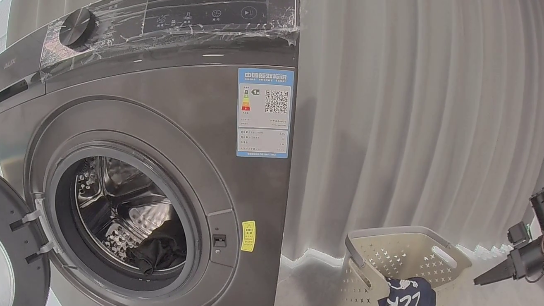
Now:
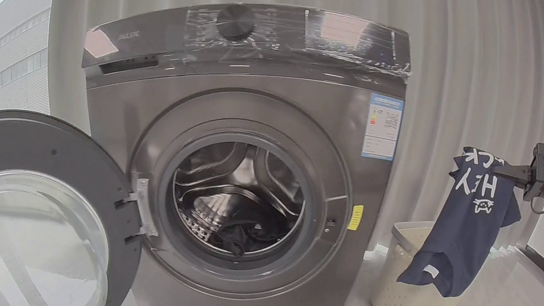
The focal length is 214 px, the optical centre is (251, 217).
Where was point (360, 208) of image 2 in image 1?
[251, 224]
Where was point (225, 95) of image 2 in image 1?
[80, 107]
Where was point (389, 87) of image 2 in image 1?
[266, 55]
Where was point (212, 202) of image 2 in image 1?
[143, 212]
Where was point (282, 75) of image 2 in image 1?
[125, 73]
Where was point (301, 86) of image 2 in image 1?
[145, 80]
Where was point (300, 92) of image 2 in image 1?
[145, 87]
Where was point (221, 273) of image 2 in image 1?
[125, 293]
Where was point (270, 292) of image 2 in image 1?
out of view
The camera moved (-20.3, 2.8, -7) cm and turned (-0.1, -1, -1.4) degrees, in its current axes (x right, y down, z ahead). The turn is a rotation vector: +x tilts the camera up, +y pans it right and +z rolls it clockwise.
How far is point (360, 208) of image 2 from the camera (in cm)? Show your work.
Match in image 1: (251, 224)
Lens distortion: too large to triangulate
Estimated depth ~ 38.6 cm
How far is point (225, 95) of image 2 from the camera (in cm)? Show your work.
Match in image 1: (80, 107)
Lens distortion: too large to triangulate
Estimated depth ~ 31.5 cm
